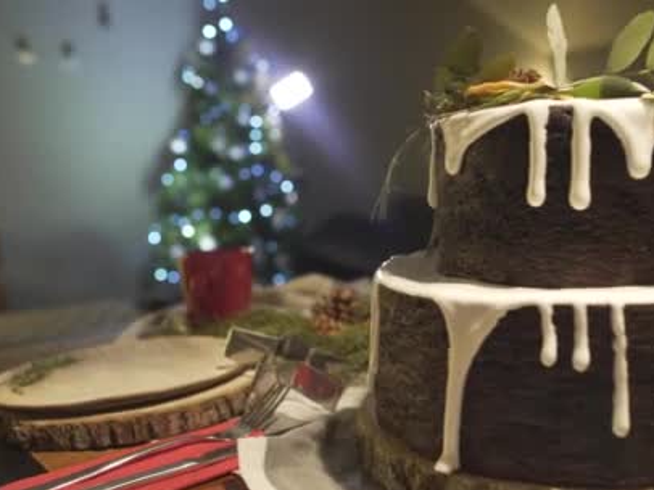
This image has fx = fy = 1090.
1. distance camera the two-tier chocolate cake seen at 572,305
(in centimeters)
59.1 centimeters
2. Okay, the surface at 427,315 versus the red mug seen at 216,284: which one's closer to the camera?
the surface at 427,315
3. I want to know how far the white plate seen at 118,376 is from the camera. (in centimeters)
80.3 centimeters
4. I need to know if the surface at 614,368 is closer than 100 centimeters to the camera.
yes
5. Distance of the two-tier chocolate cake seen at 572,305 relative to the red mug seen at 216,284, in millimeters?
556 millimeters
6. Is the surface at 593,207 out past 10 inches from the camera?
yes
